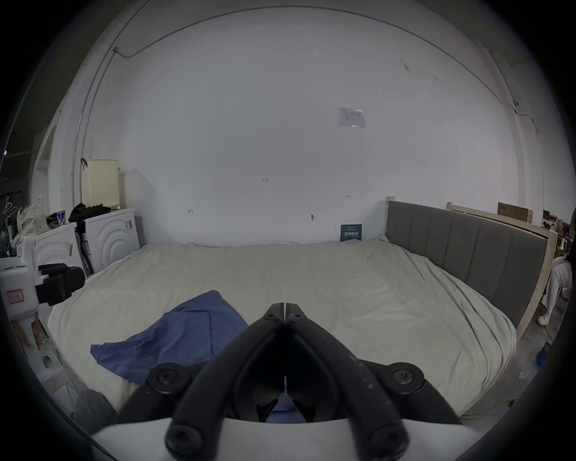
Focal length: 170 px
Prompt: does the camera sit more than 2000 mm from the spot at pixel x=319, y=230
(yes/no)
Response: No.

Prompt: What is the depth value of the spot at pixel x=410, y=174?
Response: 1162 mm.

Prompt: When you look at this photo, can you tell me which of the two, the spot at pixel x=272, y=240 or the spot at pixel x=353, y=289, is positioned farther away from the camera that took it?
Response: The spot at pixel x=272, y=240.

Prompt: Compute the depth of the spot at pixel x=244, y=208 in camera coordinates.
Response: 1231 mm.

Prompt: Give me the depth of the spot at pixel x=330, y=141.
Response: 1125 mm.

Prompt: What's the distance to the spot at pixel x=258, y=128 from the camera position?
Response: 1098 mm.

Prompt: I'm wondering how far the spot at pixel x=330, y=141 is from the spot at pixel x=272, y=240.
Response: 861 mm.

